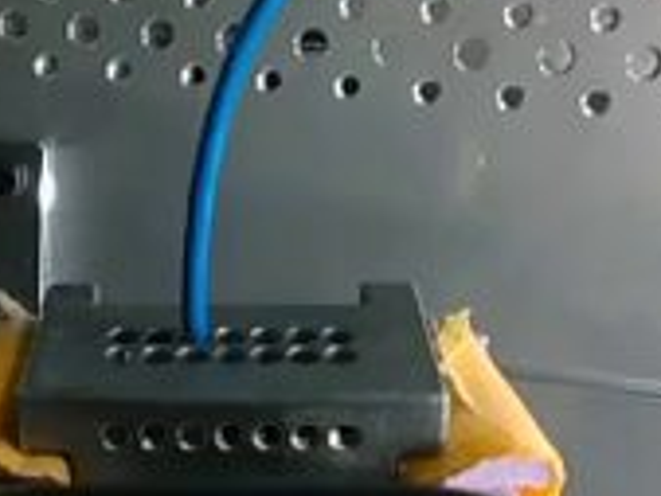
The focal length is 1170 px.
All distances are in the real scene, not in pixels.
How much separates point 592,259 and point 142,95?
0.121 m

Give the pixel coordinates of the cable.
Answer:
(236, 68)

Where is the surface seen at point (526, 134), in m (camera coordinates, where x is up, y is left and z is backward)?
(0.028, -0.048, -0.296)

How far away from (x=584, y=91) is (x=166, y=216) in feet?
0.361

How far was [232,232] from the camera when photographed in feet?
1.009

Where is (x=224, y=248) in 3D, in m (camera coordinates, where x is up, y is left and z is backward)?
(0.000, 0.028, -0.309)

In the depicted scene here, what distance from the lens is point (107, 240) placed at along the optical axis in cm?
31.2

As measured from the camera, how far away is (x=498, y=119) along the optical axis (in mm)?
296

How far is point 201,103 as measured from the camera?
30.2 cm

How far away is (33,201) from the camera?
30.7 centimetres

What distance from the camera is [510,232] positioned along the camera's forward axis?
0.987 ft

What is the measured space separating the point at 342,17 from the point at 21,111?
0.089m

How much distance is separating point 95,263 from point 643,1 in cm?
15.3

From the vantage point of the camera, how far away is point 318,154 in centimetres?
30.2

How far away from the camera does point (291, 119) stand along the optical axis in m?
0.301
